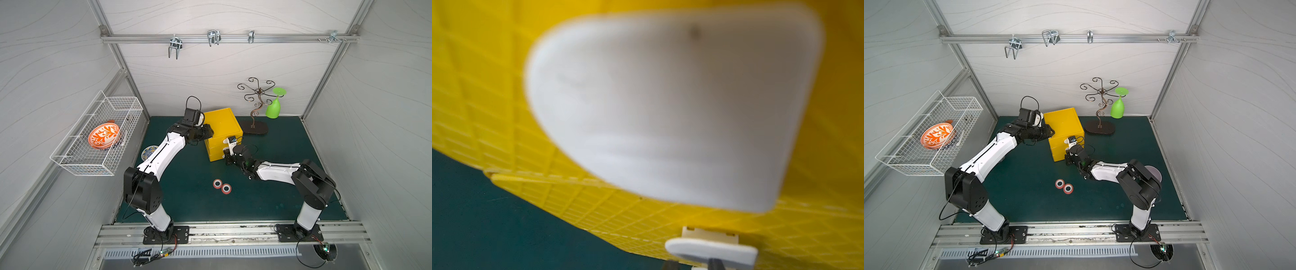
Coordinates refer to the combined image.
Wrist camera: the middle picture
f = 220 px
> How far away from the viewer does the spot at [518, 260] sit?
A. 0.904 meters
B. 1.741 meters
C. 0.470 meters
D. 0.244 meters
D. 0.244 meters
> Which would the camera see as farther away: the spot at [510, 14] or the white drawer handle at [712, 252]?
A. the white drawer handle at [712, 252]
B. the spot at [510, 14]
A. the white drawer handle at [712, 252]
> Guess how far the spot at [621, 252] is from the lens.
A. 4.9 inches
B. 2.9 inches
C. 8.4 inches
C. 8.4 inches
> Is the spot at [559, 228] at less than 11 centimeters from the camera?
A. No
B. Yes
A. No
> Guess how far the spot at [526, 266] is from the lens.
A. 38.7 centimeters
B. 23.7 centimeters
B. 23.7 centimeters
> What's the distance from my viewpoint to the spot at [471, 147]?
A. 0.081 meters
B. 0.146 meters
A. 0.081 meters
